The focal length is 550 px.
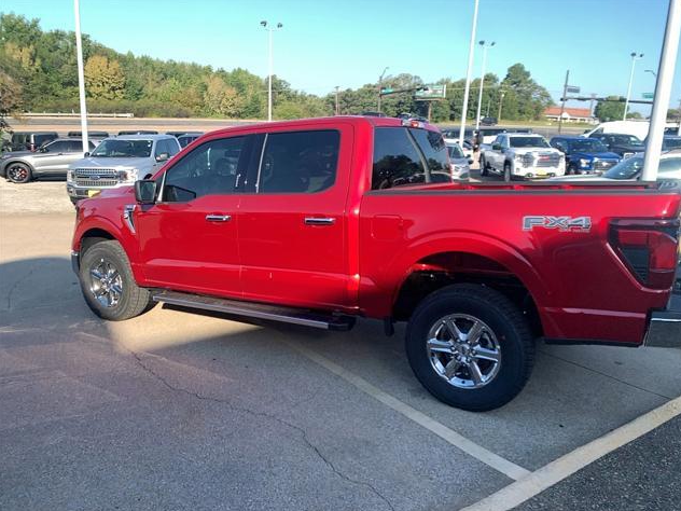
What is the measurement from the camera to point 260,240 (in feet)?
14.9

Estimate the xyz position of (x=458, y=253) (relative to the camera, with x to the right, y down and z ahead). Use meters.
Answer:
(0.87, -0.01, 4.02)

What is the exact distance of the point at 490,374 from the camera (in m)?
3.75

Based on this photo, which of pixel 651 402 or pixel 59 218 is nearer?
pixel 651 402

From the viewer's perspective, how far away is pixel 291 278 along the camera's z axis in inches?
176

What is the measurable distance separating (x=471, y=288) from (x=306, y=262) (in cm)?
131

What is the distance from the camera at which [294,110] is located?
6571 cm

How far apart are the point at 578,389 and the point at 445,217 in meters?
1.83

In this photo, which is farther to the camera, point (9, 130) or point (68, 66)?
point (68, 66)

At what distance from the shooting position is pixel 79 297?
22.1 feet

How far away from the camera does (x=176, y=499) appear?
9.42 ft

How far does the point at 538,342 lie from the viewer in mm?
5250

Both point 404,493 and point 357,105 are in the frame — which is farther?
point 357,105

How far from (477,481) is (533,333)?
134 cm

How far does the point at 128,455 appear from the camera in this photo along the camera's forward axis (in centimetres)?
328

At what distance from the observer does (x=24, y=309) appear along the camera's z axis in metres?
6.23

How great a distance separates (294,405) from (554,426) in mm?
1789

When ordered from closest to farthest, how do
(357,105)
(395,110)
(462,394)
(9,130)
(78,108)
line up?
(462,394), (9,130), (395,110), (357,105), (78,108)

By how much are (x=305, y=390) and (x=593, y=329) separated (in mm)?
2075

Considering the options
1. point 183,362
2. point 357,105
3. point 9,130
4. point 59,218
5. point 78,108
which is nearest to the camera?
point 183,362

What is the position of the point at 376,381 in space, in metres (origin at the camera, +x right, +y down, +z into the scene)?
(0.29, 1.00, 4.39)

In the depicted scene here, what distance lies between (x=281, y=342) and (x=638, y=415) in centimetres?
298

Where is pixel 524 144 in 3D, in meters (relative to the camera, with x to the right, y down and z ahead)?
(7.42, -4.46, 22.13)
